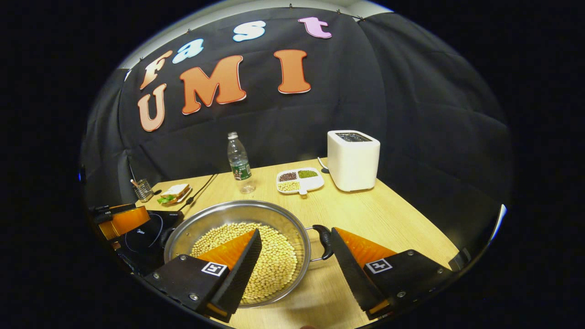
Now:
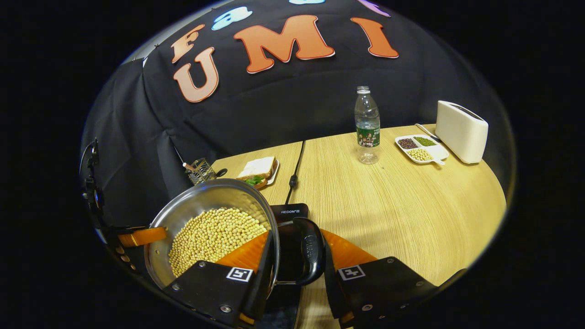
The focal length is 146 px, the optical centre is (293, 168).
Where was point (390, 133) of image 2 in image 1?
[283, 168]
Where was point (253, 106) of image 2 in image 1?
[184, 141]
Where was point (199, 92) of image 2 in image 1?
[151, 124]
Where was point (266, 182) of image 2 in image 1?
[176, 200]
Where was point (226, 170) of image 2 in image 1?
[161, 190]
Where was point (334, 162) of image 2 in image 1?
[223, 191]
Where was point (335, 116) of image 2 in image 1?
hidden
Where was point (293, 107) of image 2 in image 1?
[210, 145]
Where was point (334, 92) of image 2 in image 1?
[241, 132]
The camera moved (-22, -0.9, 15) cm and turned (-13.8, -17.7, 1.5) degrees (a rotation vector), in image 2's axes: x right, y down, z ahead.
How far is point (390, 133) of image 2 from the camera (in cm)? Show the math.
Match in image 1: (283, 168)
Lens distortion: too large to triangulate
Depth ~ 46.2 cm
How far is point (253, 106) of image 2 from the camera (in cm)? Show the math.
Match in image 1: (184, 141)
Lens distortion: too large to triangulate
Depth ~ 56.5 cm
